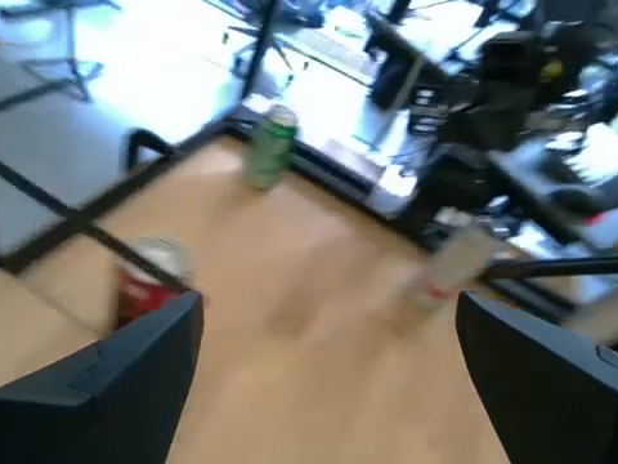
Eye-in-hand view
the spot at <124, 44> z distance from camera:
2.6 m
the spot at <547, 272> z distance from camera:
0.6 m
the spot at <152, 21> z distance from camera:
2.9 m
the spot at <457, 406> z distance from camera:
0.5 m
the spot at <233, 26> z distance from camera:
3.2 m
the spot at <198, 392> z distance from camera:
0.4 m
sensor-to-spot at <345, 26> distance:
3.2 m
